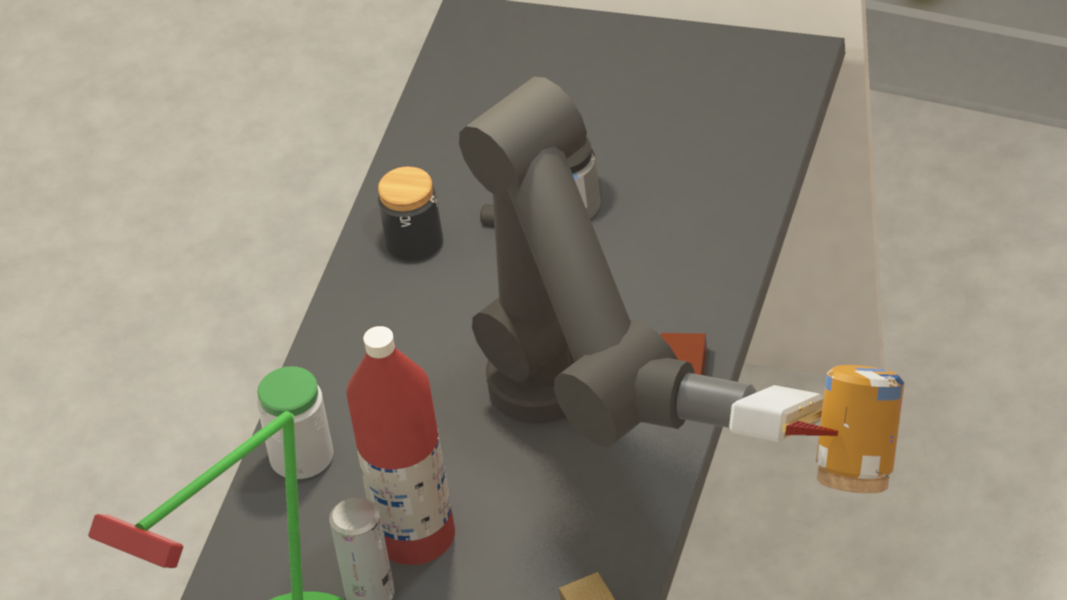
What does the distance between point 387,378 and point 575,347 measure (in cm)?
20.1

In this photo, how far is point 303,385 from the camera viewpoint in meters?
4.19

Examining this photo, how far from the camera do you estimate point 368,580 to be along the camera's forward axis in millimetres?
4069

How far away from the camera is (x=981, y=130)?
5.50 m

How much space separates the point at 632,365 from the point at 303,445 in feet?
1.57

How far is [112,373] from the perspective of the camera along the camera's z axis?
5337mm

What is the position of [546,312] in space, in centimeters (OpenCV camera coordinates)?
(1.4, 1.4, 418.5)

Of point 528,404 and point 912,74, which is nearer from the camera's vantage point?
point 528,404

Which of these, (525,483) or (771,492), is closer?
(525,483)

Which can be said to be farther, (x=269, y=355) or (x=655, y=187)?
(x=269, y=355)

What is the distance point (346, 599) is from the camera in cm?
411.8

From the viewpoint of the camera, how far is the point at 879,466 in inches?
150.30

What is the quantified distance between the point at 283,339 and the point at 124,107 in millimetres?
570

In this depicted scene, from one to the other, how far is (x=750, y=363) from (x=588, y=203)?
81.2 cm

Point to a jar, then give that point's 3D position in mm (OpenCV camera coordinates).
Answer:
(409, 214), at (-142, -98, 4418)

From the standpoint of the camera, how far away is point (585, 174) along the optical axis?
4.44m

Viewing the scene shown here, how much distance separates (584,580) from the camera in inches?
159.52

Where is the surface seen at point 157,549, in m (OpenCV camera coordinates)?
(-0.359, 0.238, 3.667)
